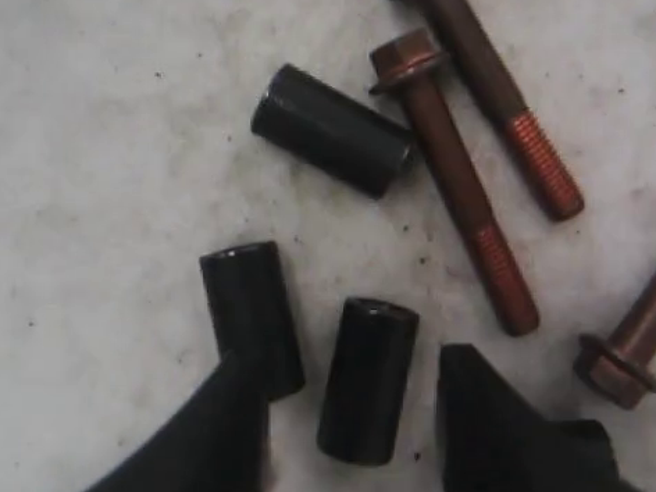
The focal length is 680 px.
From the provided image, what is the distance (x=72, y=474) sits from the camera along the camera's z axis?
16.8cm

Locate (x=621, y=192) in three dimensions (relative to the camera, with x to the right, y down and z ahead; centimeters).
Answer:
(7.1, -1.3, 16.2)

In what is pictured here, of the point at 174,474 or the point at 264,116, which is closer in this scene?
the point at 174,474

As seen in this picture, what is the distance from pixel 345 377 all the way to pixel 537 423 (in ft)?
0.213

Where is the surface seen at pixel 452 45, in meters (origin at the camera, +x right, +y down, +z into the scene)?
(0.028, -0.046, 0.151)

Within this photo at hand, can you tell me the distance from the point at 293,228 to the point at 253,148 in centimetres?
2.1

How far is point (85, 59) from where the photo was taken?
0.159 metres

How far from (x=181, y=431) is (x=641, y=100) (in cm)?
13.2

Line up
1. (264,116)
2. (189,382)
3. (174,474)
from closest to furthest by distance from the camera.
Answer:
(174,474)
(264,116)
(189,382)

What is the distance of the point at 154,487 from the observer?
0.249 feet

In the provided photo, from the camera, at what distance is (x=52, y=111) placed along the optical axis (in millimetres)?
161

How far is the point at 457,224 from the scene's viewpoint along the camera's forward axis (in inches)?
6.13

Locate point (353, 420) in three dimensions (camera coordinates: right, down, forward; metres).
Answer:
(0.006, 0.038, 0.150)

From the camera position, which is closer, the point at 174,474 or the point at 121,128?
the point at 174,474

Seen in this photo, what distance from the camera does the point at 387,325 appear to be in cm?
14.8

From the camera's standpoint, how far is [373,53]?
0.485 feet

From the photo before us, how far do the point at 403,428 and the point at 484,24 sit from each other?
99 millimetres

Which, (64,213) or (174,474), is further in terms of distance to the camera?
(64,213)

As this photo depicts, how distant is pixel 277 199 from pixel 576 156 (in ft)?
0.238

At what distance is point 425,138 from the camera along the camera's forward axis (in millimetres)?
151

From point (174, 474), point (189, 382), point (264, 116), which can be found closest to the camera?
point (174, 474)

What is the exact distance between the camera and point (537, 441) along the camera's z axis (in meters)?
0.085

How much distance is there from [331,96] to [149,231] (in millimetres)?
54
